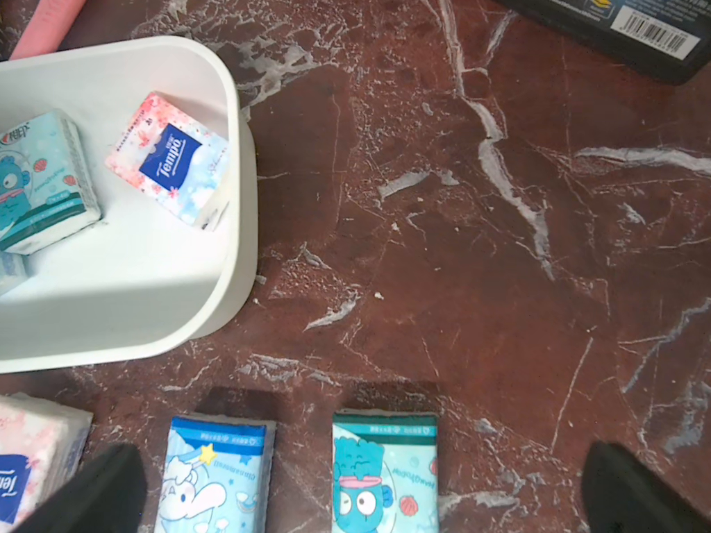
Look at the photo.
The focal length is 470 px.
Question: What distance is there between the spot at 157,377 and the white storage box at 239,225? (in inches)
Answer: 4.7

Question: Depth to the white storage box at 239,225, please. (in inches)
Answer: 9.1

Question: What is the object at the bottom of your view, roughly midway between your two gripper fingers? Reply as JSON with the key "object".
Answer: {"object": "teal and white tissue pack with a cartoon character"}

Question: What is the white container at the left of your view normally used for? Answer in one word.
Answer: Storage

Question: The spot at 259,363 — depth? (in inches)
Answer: 11.3

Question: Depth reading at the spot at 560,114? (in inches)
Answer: 11.1

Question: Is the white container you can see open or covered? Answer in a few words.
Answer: Open, with no lid on

